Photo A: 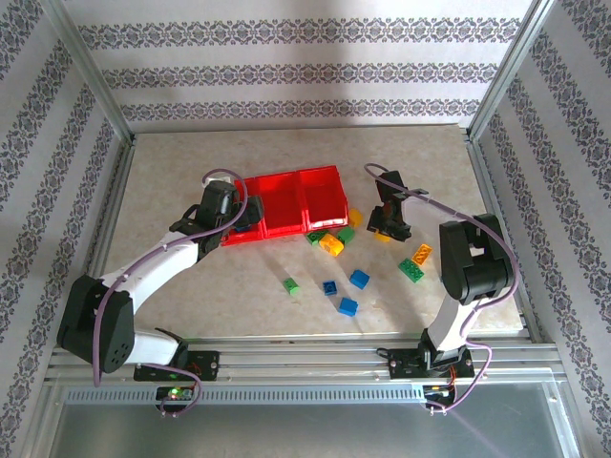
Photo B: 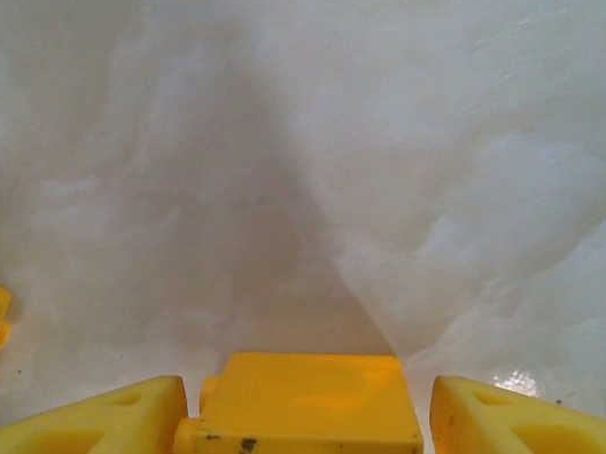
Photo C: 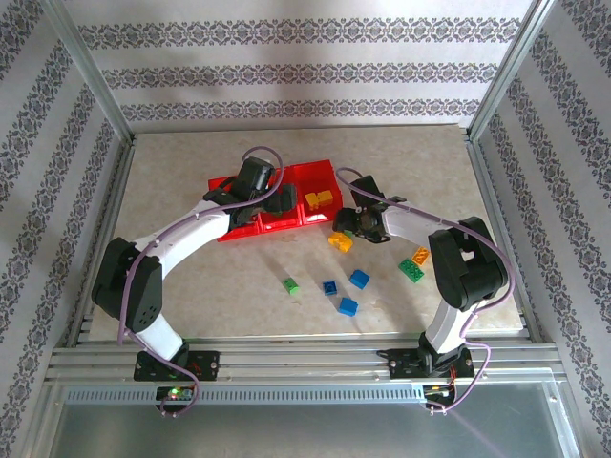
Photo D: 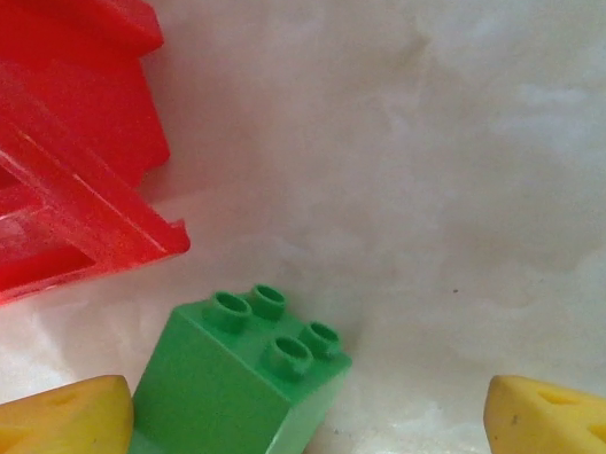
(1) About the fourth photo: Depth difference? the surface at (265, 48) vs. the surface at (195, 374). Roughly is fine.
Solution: About 1 in further away.
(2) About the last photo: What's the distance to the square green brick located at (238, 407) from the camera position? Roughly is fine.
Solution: Maybe 3 in.
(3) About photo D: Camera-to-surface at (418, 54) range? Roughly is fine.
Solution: 4 in, roughly.
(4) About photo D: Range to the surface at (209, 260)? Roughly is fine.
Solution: About 5 in.
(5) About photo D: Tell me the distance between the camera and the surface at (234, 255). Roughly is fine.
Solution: Approximately 5 in.
